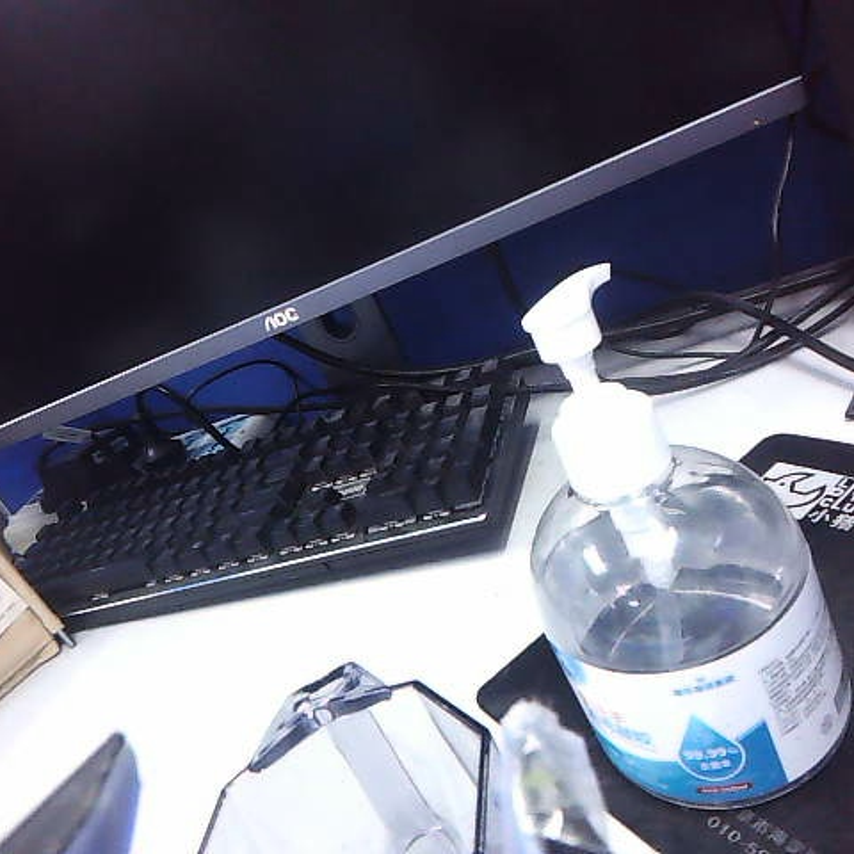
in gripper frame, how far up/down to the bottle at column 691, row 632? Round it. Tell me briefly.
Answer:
Move 9 cm down.
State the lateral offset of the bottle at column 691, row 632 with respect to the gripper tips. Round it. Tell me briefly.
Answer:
Should be 9 cm to the right.
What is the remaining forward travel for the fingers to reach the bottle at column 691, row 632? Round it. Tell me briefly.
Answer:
It's 10 cm.
